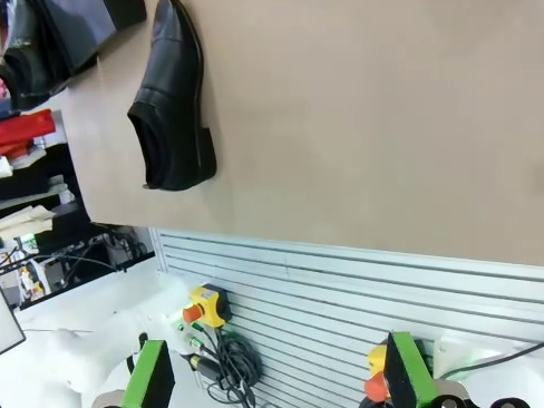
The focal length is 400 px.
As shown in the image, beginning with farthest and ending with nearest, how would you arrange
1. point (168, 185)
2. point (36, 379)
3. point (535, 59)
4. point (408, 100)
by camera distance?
point (36, 379)
point (168, 185)
point (408, 100)
point (535, 59)

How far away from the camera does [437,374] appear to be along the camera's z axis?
0.542m

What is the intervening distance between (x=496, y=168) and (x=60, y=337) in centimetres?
91.3

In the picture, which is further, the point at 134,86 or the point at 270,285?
the point at 270,285

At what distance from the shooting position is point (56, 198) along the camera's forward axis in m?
1.924

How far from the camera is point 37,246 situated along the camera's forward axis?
2707mm

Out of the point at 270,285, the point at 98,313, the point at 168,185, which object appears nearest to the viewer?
the point at 168,185

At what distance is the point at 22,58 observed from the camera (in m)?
0.652

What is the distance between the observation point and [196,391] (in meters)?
1.173

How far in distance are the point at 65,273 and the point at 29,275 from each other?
343mm

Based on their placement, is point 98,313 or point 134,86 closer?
point 134,86

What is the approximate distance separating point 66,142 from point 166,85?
1.873m

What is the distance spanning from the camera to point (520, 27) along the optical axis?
25.4 cm

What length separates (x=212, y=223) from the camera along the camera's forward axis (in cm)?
62.2

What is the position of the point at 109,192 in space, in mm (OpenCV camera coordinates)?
(-369, -30, 875)

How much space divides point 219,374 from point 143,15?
86.7 cm

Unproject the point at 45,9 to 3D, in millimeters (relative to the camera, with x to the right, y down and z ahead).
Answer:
(-452, -398, 659)

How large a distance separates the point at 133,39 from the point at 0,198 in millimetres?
1514

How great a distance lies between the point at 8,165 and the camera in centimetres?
165.9

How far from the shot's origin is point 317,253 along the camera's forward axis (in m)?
0.673

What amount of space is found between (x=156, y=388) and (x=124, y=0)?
61.5 cm

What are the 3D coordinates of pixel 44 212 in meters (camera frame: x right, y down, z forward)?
(-1.151, 0.028, 1.828)

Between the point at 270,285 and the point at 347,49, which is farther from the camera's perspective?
the point at 270,285
